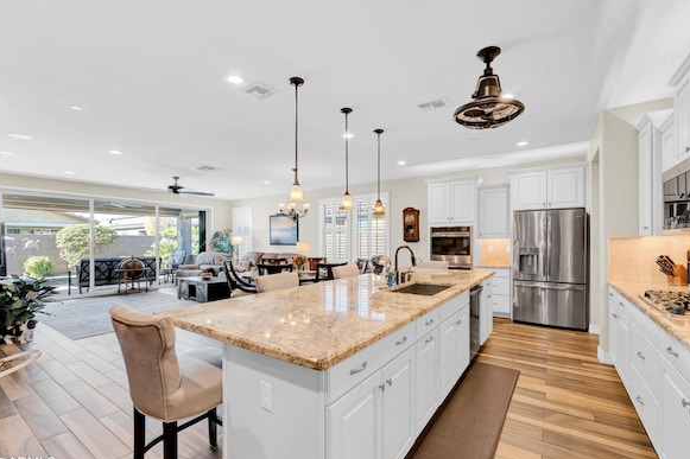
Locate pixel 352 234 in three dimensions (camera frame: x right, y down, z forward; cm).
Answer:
(18, 12, 782)

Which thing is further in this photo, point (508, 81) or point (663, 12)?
point (508, 81)

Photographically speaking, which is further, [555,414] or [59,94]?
[59,94]

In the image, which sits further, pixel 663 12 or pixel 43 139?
pixel 43 139

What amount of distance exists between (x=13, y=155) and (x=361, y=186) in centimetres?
625

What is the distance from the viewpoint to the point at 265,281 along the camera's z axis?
2.97 metres

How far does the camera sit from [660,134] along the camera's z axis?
2.75m

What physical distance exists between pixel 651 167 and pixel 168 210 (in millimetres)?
10308

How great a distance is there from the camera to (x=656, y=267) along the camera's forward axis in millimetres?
3149

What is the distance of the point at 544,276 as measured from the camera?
4.88 m

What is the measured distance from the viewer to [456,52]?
7.77 ft

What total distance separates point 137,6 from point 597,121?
14.5 feet

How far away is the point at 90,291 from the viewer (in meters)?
7.83

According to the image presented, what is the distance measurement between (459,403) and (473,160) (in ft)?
13.6

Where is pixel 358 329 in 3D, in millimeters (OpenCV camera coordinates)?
(67, 504, 1634)

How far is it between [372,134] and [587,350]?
12.2 ft

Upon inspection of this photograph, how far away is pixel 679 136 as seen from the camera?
89.4 inches

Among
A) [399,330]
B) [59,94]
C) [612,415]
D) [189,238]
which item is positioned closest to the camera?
[399,330]

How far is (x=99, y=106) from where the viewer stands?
3.34 m

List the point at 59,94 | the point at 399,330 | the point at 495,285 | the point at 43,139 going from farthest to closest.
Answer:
the point at 495,285 → the point at 43,139 → the point at 59,94 → the point at 399,330

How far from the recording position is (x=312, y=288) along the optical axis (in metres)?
3.00

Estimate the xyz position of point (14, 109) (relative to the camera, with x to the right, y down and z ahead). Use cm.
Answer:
(-343, -124, 345)

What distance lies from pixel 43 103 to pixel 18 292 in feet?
8.67
